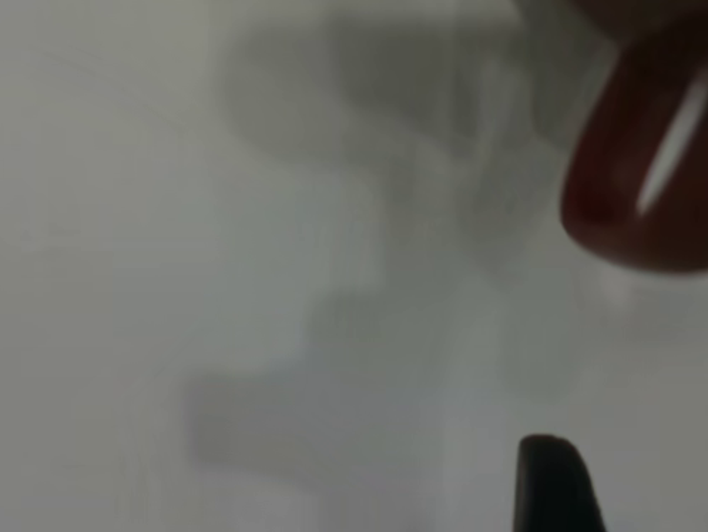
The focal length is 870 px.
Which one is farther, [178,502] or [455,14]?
[178,502]

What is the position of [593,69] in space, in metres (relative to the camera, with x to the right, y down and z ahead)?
(0.054, -0.044, 0.196)

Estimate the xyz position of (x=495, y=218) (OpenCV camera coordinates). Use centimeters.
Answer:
(3.3, -1.1, 20.6)

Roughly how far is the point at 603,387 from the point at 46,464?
0.143 meters

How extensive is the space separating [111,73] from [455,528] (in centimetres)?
14.0

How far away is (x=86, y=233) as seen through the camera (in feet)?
0.692

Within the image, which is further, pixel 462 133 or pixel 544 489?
pixel 462 133

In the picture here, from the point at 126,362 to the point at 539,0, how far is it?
0.425 feet

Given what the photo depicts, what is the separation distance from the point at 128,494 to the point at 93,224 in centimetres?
7.1

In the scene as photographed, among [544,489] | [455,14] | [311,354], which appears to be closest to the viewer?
[544,489]

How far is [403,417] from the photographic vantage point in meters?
0.219

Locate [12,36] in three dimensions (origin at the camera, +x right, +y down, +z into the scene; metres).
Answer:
(-0.075, -0.051, 0.201)

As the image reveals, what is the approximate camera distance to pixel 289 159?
0.670ft

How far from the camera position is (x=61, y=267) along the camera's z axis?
0.700 feet

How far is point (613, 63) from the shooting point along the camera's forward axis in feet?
0.640

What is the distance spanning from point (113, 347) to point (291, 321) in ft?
0.145

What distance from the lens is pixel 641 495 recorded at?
22.2cm

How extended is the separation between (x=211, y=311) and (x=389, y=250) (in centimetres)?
4.6

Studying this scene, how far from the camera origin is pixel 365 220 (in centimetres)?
20.7

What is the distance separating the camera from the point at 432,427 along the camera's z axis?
8.65 inches

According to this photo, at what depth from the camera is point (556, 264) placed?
8.18 inches

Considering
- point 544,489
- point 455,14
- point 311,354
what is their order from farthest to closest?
point 311,354
point 455,14
point 544,489
